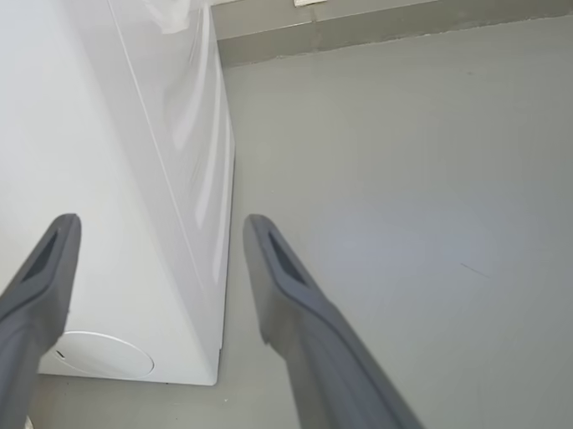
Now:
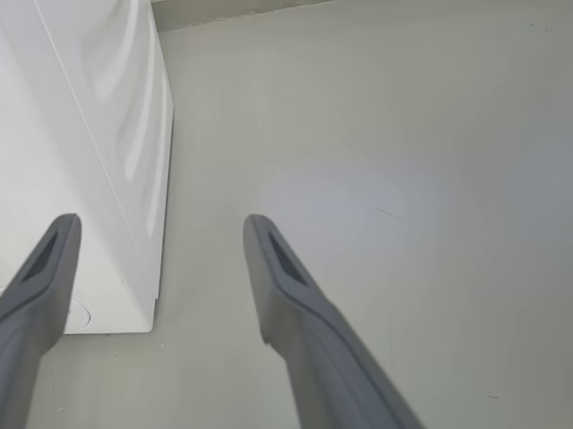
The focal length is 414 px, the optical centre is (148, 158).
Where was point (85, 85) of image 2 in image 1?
[165, 135]
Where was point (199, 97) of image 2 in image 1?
[261, 136]
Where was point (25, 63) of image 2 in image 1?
[117, 119]
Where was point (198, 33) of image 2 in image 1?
[259, 70]
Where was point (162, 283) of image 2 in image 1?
[226, 332]
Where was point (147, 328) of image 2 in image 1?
[211, 381]
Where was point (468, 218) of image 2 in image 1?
[567, 280]
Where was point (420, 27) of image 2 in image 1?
[500, 66]
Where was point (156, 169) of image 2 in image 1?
[221, 212]
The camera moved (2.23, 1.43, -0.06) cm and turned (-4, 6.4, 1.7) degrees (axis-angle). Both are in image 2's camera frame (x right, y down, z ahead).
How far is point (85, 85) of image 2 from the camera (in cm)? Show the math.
In image 1: (165, 135)
Lens distortion: small
Corrected for the turn = (165, 135) rotated by (4, -6.4, -1.7) degrees = (118, 106)
Shift in x = 118 − 85 = 33 px
Pixels from centre = 118 − 148 = -30 px
Depth = (focal length × move right − pixels from centre × move ahead) / shift = (414 × 2.23 − (-30) × (-0.06)) / 33 = (923.22 − 1.8) / 33 = 921.42 / 33 = 27.9 cm
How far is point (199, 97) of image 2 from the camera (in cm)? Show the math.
In image 1: (261, 136)
Lens distortion: small
Corrected for the turn = (261, 136) rotated by (4, -6.4, -1.7) degrees = (212, 105)
Shift in x = 212 − 199 = 13 px
Pixels from centre = 212 − 148 = 64 px
Depth = (focal length × move right − pixels from centre × move ahead) / shift = (414 × 2.23 − 64 × (-0.06)) / 13 = (923.22 − (-3.84)) / 13 = 927.06 / 13 = 71.3 cm
